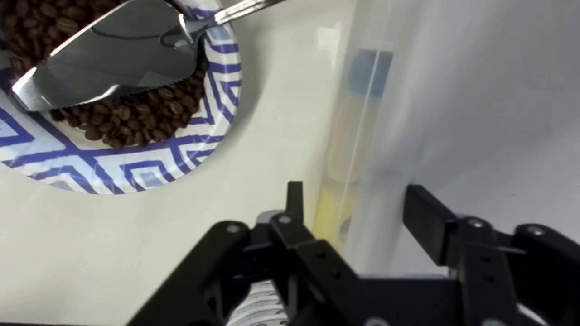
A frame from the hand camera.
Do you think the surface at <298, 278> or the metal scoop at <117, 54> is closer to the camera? surface at <298, 278>
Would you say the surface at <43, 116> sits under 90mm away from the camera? No.
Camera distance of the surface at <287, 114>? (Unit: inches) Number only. 10.2
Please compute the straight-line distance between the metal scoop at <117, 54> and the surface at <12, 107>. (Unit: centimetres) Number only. 7.3
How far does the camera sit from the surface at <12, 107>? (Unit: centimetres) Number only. 19.4
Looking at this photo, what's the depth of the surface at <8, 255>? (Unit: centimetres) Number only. 25.6
